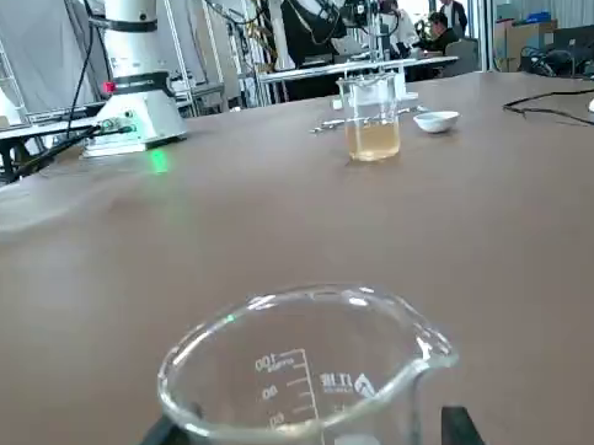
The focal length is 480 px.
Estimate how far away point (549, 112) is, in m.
0.74
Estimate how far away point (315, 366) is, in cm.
13.7
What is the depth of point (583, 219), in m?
0.34
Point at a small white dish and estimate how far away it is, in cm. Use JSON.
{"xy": [435, 122], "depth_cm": 70.1}
